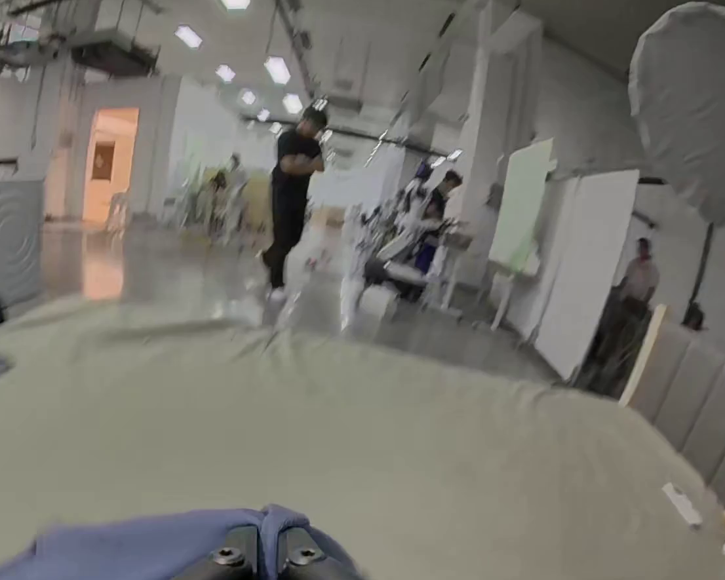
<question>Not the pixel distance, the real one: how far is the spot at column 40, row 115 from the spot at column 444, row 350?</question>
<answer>760.6 cm</answer>
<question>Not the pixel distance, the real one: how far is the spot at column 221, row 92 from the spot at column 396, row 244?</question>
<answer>496.4 cm</answer>
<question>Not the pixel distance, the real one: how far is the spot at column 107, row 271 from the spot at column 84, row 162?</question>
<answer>447.7 cm</answer>
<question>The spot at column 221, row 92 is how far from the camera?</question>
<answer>637.9 cm</answer>
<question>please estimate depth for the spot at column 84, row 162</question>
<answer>562.9 cm</answer>
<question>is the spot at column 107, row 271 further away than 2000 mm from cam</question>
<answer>yep</answer>
